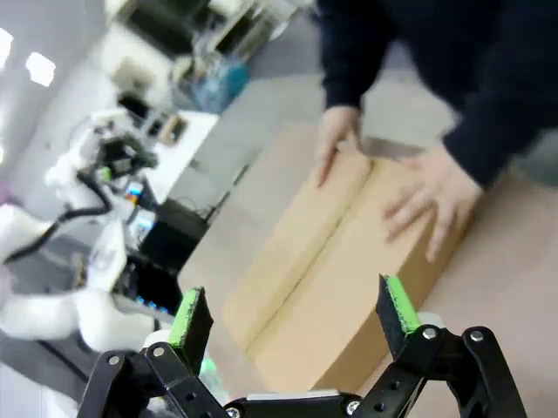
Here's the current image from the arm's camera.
the box at x=349, y=279 depth (mm): 385
dist the surface at x=130, y=77 to the box at x=349, y=279 (mm): 5314
line length the surface at x=172, y=28 to the surface at x=170, y=166 (mm): 3919
the surface at x=504, y=112 camera depth (mm): 261
the surface at x=214, y=292 camera range (mm): 764
